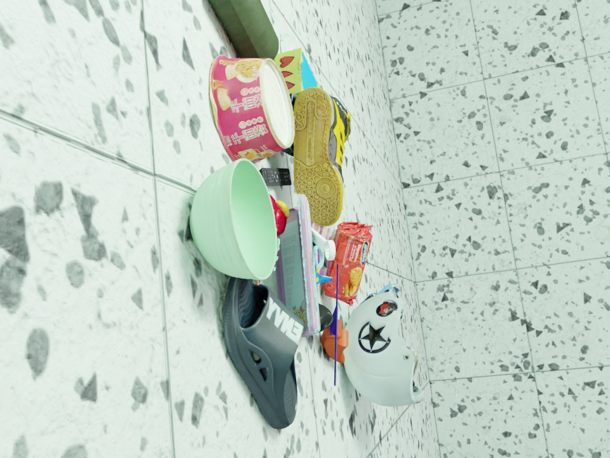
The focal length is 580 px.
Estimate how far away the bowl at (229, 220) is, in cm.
72.5
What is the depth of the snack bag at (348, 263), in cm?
122.6
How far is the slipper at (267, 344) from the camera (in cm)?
80.8
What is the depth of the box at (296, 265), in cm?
92.2
